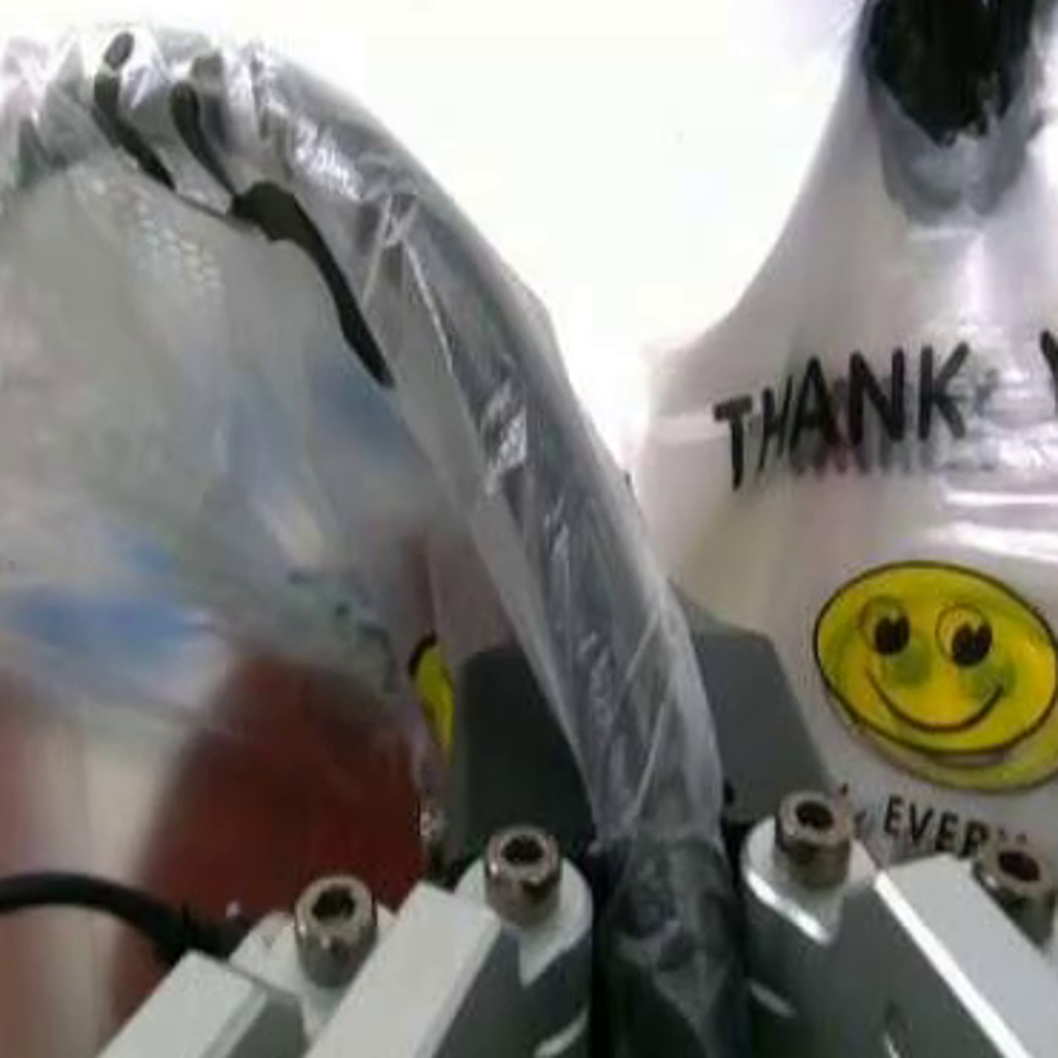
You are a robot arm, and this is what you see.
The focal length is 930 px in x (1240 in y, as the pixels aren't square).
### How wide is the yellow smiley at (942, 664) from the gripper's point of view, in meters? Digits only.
0.086

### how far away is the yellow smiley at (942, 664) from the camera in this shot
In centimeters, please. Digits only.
38.4

